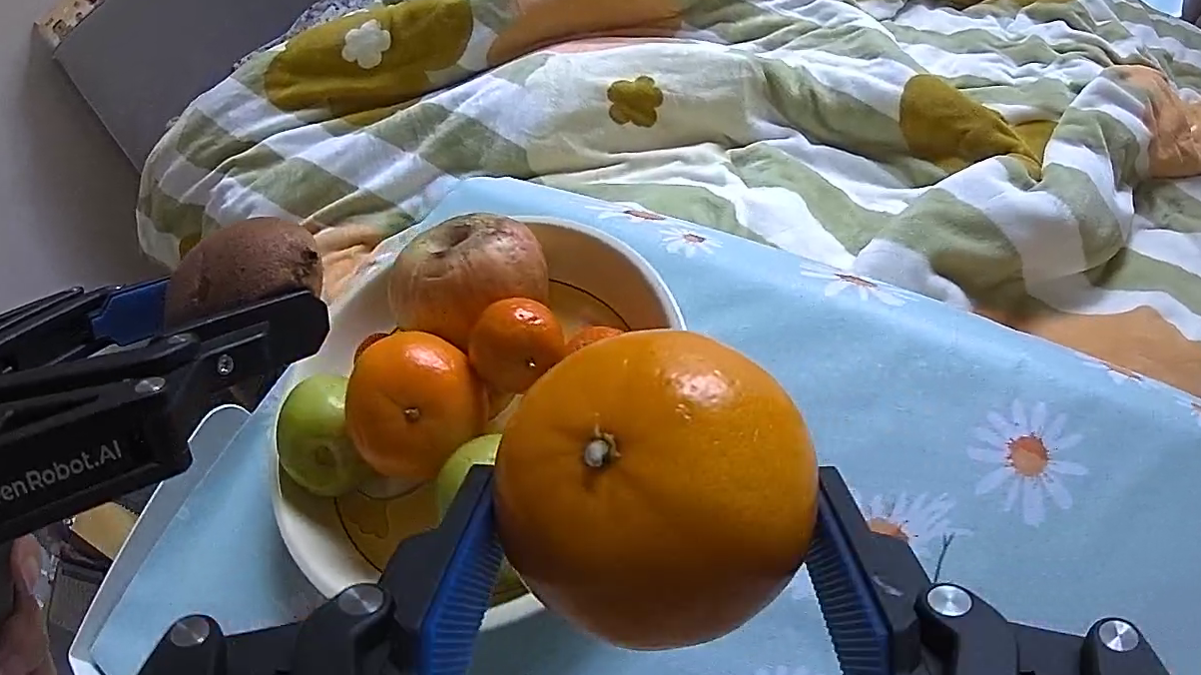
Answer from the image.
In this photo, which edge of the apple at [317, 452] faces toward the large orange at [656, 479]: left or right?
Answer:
Right.
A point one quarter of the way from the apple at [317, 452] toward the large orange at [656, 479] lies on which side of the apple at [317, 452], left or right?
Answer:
Right.
